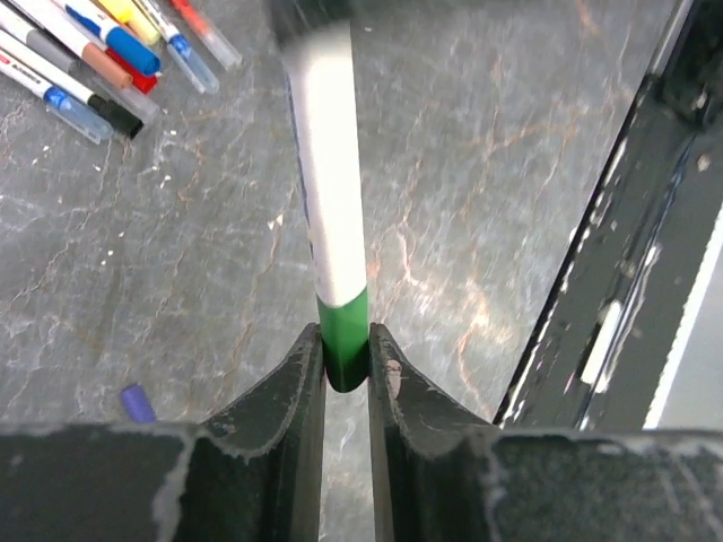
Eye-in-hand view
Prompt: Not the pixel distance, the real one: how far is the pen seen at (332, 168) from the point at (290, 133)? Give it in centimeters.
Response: 27.0 cm

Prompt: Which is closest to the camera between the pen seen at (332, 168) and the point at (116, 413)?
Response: the pen seen at (332, 168)

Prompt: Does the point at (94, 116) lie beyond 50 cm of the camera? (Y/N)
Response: N

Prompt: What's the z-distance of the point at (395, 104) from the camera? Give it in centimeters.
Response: 37.0 cm

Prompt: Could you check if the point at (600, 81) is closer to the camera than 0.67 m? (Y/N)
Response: Y

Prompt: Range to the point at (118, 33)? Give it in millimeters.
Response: 298 mm

